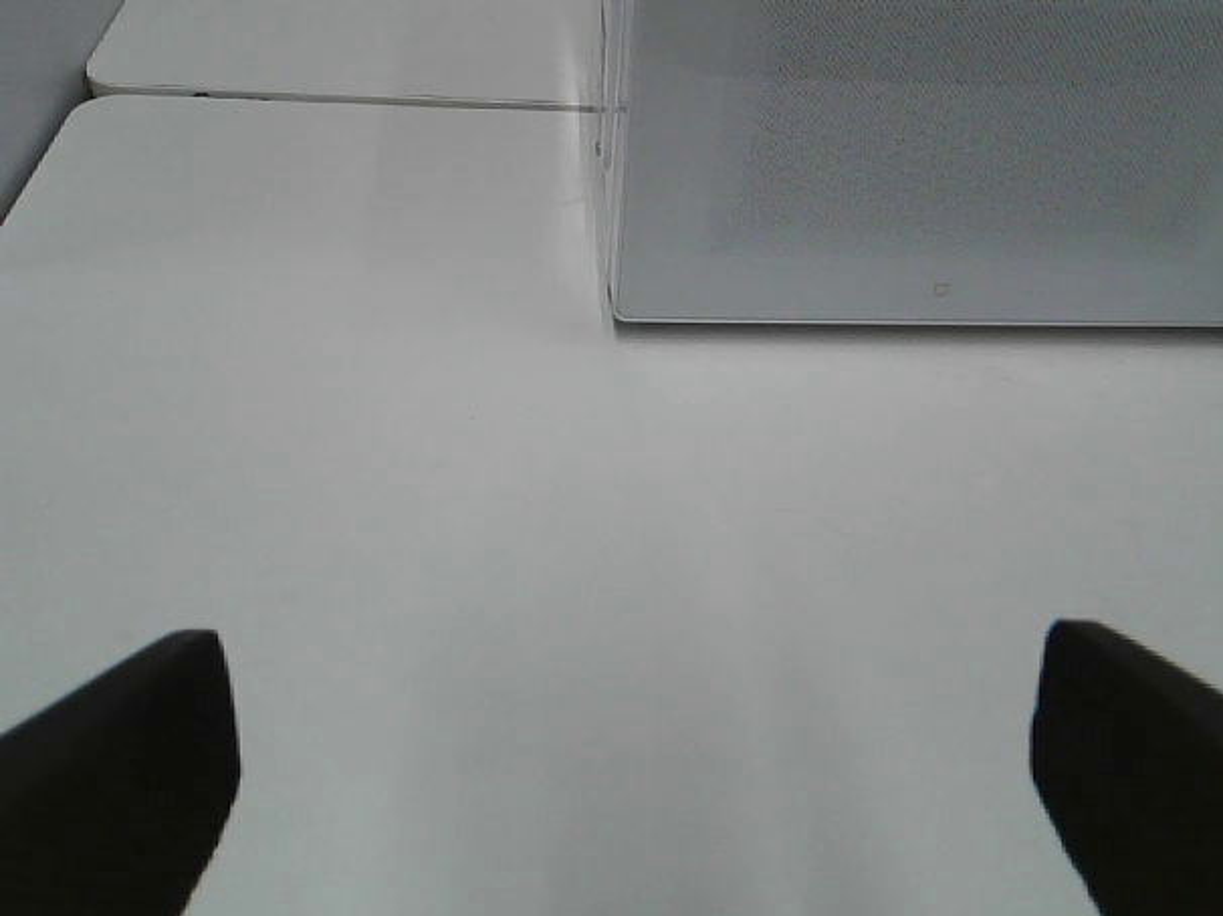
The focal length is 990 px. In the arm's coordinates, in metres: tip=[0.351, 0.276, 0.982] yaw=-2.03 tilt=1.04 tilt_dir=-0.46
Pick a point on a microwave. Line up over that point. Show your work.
Microwave: pixel (949, 164)
Spot straight below the gripper: below the picture
Gap right in the picture ≈ 0.147 m
Gap up in the picture ≈ 0.337 m
Picture right, in the arm's axes = (cos(yaw), sin(yaw)) = (cos(-2.03), sin(-2.03)) = (-0.443, -0.896)
Picture up, in the arm's axes = (-sin(yaw), cos(yaw)) = (0.896, -0.443)
Move = gap right × picture right + gap up × picture up = 0.147 × (-0.443, -0.896) + 0.337 × (0.896, -0.443) = (0.237, -0.281) m
Goal = tip + move = (0.351, 0.276) + (0.237, -0.281) = (0.588, -0.005) m
Distance to move = √(0.237² + (-0.281)²) = 0.368 m
Lined up already (within 0.02 m)? 0.368 ≥ 0.02, so no
